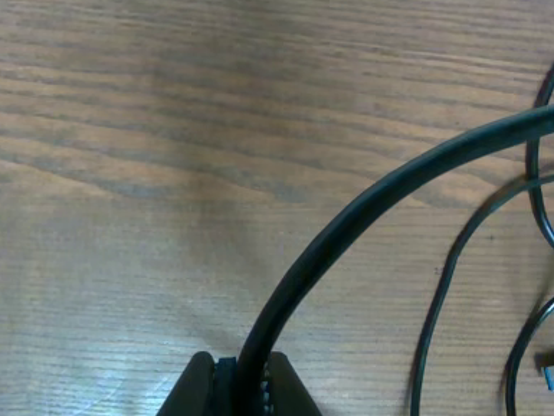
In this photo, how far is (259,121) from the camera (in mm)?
264

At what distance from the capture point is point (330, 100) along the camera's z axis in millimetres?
273

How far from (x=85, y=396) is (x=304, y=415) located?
0.666 ft

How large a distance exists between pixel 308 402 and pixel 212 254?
7.18 inches

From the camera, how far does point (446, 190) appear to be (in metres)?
0.277

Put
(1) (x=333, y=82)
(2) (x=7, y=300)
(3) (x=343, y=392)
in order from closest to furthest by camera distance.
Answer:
1. (2) (x=7, y=300)
2. (3) (x=343, y=392)
3. (1) (x=333, y=82)

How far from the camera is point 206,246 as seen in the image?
0.821 ft

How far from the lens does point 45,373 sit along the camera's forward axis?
0.228 metres

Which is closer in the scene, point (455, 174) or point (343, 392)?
point (343, 392)

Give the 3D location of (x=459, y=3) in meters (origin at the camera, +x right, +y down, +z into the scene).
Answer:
(0.111, -0.125, 0.295)

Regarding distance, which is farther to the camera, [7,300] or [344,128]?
[344,128]

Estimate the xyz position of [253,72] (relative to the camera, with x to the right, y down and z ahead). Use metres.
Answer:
(-0.014, -0.077, 0.267)

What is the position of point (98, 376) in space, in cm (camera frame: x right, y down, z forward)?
(-9.2, 8.7, 23.2)

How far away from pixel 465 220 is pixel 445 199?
0.055ft

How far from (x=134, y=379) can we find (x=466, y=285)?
189 mm

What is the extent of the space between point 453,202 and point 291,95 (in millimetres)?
112

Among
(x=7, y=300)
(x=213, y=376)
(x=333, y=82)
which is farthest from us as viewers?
(x=333, y=82)

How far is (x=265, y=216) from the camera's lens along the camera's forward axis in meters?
0.258

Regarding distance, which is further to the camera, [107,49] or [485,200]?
[485,200]

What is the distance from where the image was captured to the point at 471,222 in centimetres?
27.6

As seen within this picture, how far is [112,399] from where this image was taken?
23.2cm

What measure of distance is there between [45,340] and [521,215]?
0.274m

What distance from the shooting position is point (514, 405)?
264 mm
